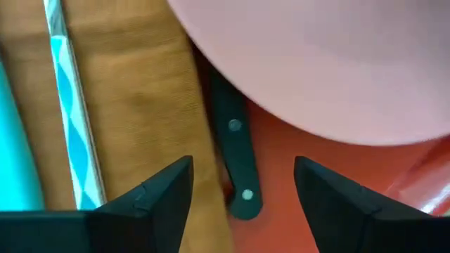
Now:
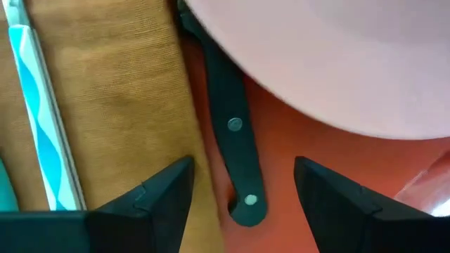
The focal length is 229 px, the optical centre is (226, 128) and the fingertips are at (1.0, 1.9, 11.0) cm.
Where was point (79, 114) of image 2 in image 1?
[106, 113]
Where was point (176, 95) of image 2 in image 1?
[188, 95]
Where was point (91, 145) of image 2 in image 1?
[113, 141]
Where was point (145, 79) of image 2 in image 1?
[163, 81]
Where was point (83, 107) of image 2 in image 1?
[109, 107]
